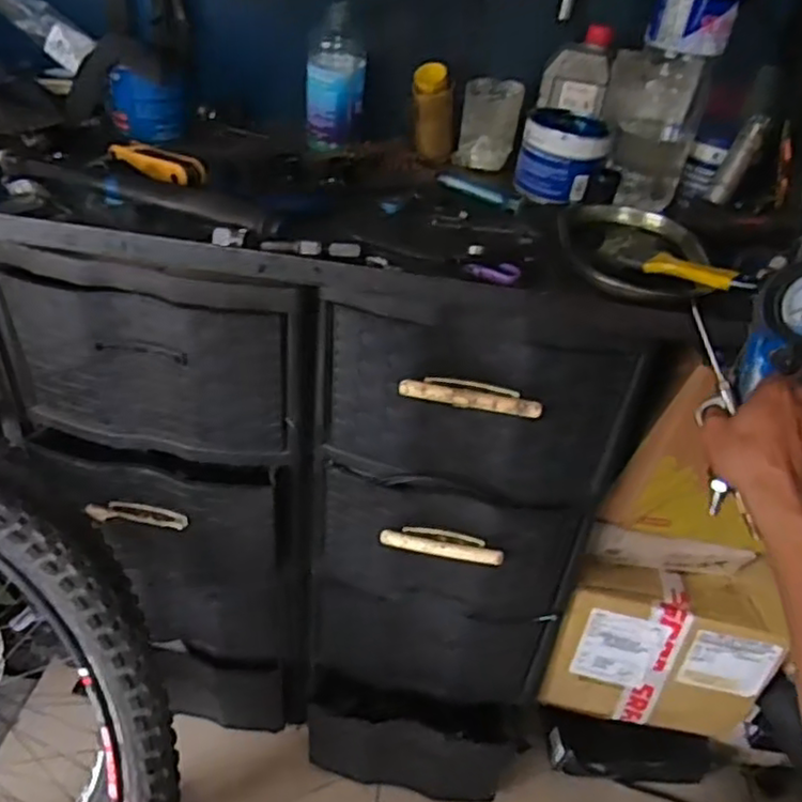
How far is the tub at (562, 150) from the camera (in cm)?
86.9
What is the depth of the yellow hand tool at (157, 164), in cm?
80.0
